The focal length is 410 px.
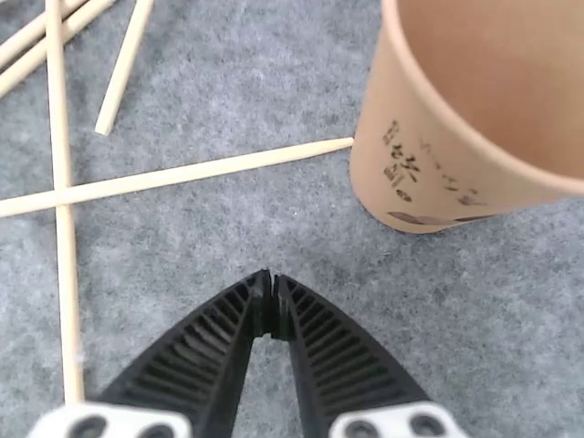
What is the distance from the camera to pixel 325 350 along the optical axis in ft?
0.32

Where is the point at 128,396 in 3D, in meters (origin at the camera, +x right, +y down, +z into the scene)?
(-0.034, 0.035, 0.082)

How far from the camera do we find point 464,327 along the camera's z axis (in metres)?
0.15

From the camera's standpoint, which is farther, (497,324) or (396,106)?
(497,324)

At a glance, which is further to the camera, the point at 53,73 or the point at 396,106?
the point at 53,73

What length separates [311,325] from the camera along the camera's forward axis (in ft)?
0.35

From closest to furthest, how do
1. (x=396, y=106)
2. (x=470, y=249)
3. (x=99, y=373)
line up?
(x=396, y=106), (x=99, y=373), (x=470, y=249)

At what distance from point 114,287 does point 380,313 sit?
0.10 m

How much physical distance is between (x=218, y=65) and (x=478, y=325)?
0.485ft

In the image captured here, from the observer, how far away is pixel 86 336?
0.14 m

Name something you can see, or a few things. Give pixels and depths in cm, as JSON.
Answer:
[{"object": "single chopstick", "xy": [182, 173], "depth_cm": 15.9}]

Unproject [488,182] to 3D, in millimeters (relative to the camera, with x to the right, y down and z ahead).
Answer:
(38, -7, 83)

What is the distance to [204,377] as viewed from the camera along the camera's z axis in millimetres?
88

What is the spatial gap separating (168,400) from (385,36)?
8.4 cm

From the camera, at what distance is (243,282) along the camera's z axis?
0.406 feet

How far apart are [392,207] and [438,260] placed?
3.8 cm

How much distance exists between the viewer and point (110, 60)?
173 mm

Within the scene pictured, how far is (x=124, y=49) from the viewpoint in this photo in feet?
0.55
